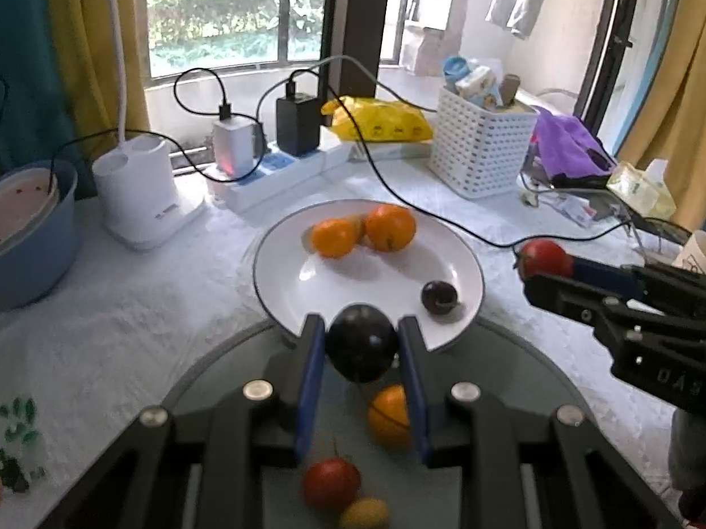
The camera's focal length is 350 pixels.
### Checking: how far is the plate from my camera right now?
0.266 m

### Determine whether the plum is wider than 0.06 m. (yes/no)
No

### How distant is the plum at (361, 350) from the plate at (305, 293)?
0.162 m

